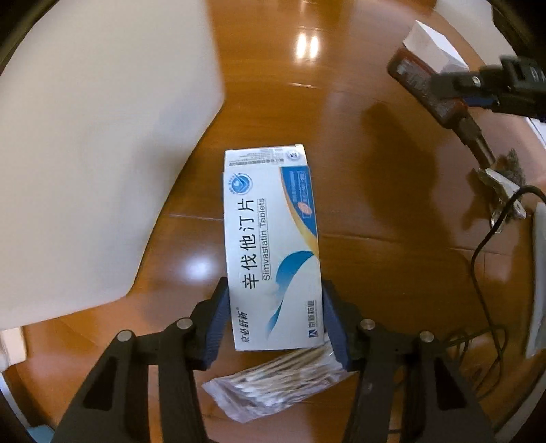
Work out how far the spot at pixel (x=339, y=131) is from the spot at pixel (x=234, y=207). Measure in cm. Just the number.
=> 10.4
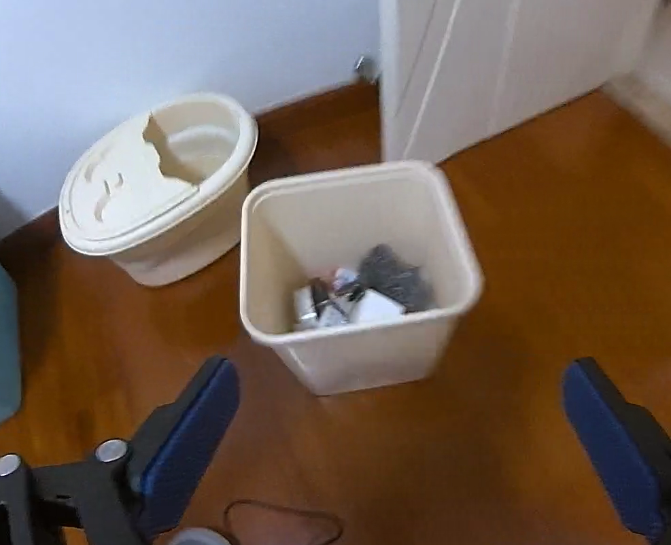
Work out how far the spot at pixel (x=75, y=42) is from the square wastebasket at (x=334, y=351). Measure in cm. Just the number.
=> 69.8
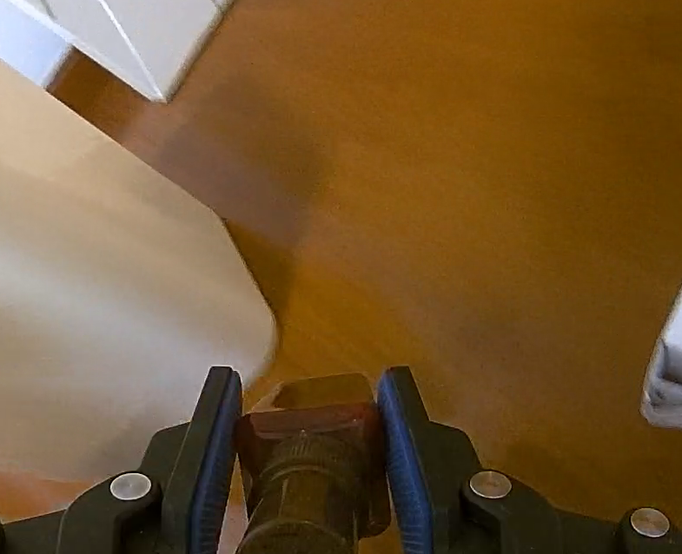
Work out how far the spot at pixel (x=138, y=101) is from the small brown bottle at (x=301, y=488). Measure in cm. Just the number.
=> 67.4
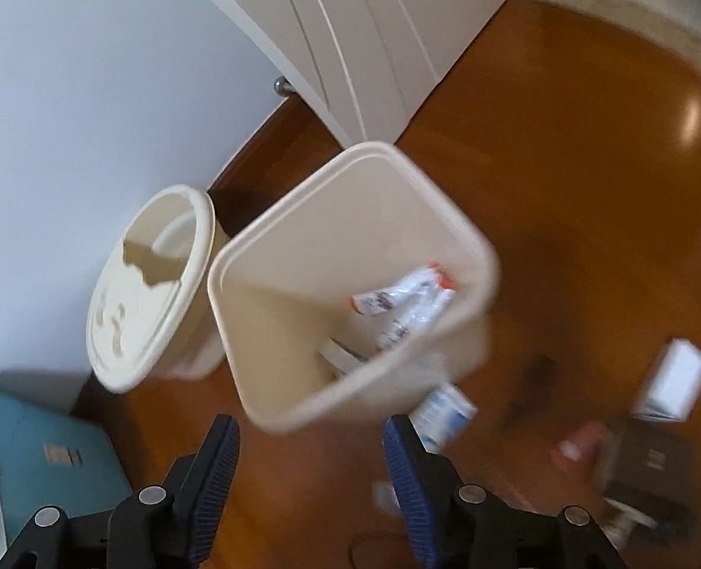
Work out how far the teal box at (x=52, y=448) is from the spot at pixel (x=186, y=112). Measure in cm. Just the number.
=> 79.1
